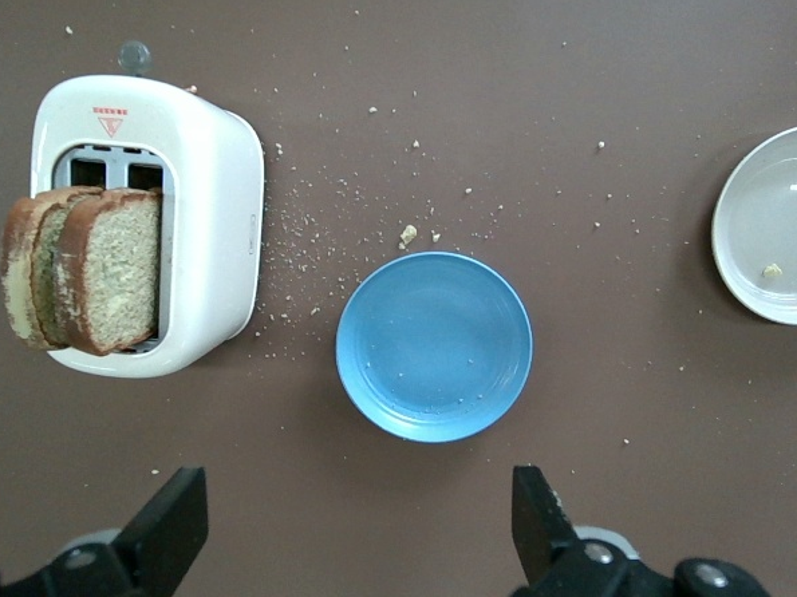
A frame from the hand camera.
Tell me, which is farther from the gripper's fingertips: the blue plate near 436,335 or the white toaster? Return JSON.
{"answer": "blue plate"}
Which vertical direction in the image should the gripper move in to avoid contact with the bread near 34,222? Return JSON.
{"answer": "down"}
In this gripper-camera shot, is the slice positioned within 10 cm of the fingertips, measured point to point? Return JSON.
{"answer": false}
Which is true of the bread compared with the blue plate near 436,335: it is farther from the camera, or it is closer to the camera? Return JSON.
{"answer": "closer"}
Based on this photo, does the bread appear right of the end effector? Return JSON.
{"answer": false}
